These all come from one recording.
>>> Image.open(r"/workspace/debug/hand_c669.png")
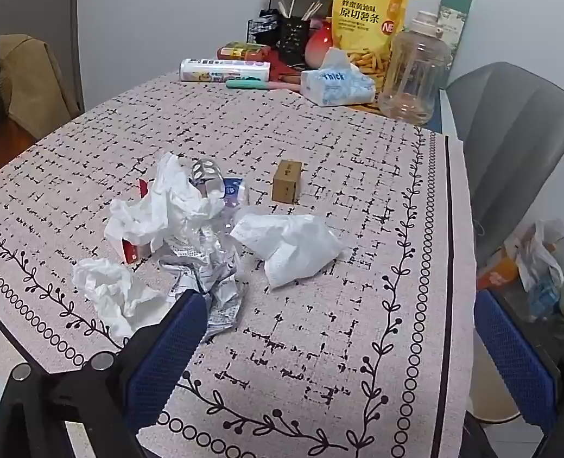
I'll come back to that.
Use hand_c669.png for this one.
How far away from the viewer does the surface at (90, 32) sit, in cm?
Close to 136.0 centimetres.

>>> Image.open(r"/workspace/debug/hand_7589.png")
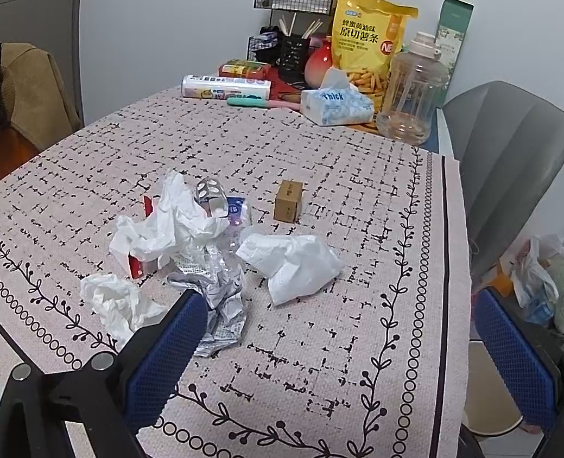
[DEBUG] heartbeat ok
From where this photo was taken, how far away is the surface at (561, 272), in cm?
The surface at (561, 272) sits about 80.7 centimetres away.

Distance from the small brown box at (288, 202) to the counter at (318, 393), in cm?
Approximately 21.5 centimetres.

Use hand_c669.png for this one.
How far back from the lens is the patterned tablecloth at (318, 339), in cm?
About 26.3 centimetres.

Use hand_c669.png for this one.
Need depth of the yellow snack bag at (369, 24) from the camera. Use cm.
66.6 centimetres.

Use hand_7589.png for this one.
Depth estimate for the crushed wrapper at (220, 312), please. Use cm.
The depth is 25.6 centimetres.

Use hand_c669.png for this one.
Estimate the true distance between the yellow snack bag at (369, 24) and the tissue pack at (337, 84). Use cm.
My estimate is 23.4 centimetres.

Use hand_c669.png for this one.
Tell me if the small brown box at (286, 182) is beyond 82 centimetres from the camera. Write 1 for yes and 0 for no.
0

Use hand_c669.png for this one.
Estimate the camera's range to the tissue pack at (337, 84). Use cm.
Close to 60.0 centimetres.

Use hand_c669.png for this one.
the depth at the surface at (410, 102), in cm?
Estimated at 59.8 centimetres.

